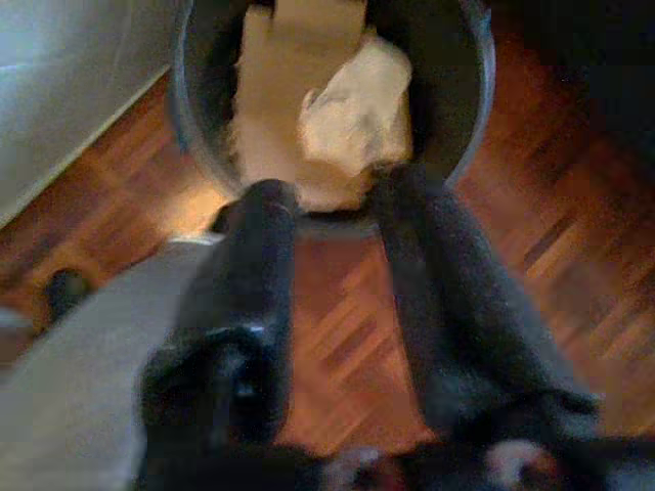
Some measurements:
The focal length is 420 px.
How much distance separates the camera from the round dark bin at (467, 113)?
41.0cm
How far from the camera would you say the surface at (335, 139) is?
50.9cm
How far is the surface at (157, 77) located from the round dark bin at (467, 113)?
48.2cm
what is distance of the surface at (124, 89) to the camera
62.6cm
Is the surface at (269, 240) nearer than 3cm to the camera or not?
no
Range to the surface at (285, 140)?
50.5cm
